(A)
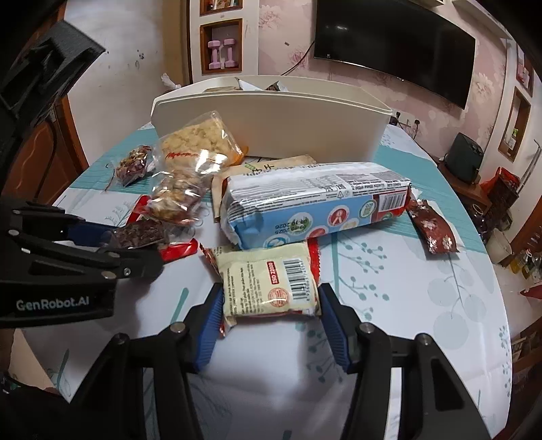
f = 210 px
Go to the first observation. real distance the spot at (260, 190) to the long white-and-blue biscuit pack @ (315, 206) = 3.3 centimeters.
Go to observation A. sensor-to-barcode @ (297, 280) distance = 11.4 centimeters.
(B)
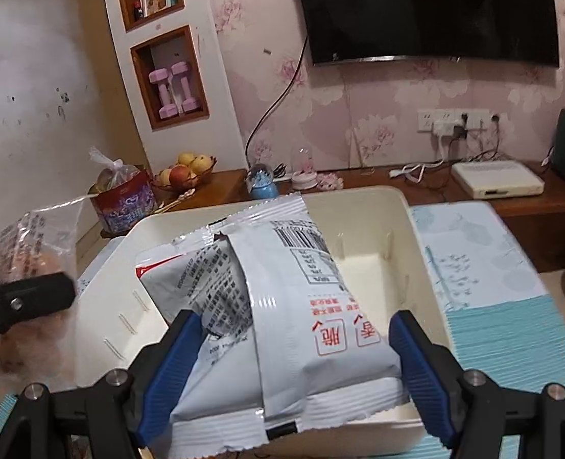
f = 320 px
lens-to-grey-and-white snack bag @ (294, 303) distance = 9.9 centimeters.
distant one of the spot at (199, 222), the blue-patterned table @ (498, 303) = The spot at (199, 222).
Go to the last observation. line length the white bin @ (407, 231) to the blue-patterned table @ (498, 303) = 12.5 centimeters.
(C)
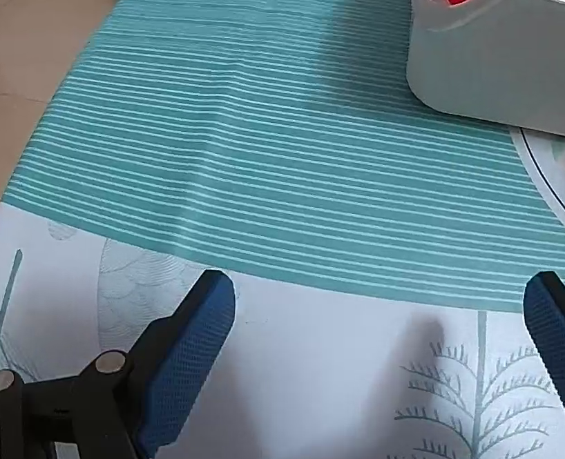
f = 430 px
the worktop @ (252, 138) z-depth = 18.8 centimeters.
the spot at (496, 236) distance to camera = 16.1 centimeters.
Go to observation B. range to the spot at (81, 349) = 23.5 centimeters.
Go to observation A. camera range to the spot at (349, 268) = 14.2 centimeters.
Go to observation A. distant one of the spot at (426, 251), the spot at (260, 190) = The spot at (426, 251).
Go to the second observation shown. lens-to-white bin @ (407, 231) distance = 26.4 centimeters.
